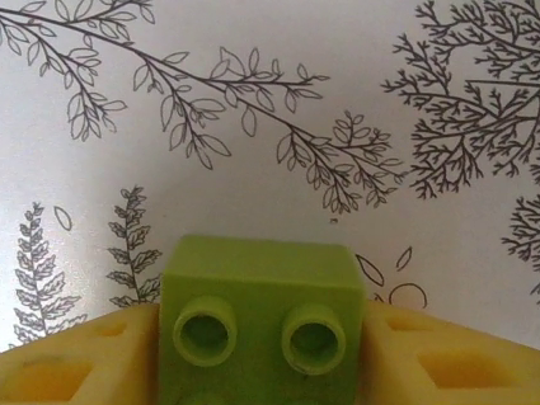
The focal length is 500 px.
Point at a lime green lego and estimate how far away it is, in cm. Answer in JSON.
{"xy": [259, 334], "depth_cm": 7.6}
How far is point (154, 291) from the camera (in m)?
0.097
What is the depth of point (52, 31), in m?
0.091
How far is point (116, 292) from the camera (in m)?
0.097
